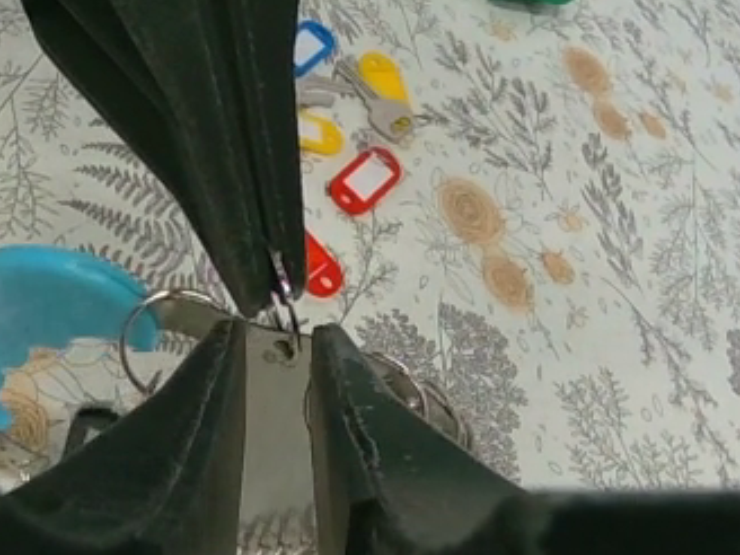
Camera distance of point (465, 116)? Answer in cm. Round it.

approx. 49 cm

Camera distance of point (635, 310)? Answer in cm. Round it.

approx. 48 cm

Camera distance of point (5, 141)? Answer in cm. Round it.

approx. 34 cm

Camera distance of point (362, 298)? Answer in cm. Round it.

approx. 39 cm

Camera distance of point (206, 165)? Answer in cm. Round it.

approx. 14 cm

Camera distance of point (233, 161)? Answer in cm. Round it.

approx. 15 cm

